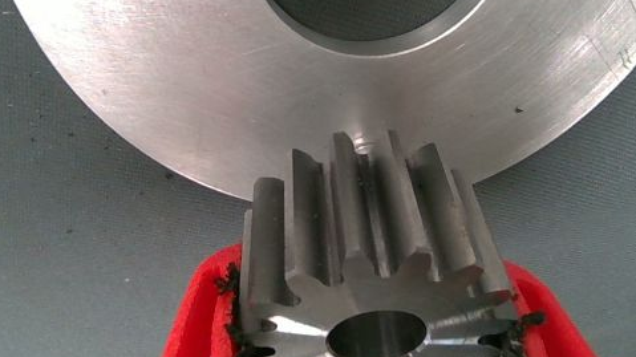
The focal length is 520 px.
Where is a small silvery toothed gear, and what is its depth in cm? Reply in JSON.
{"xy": [375, 283], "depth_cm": 6.9}
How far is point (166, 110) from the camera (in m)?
0.11
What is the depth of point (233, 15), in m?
0.10
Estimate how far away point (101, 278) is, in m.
0.14
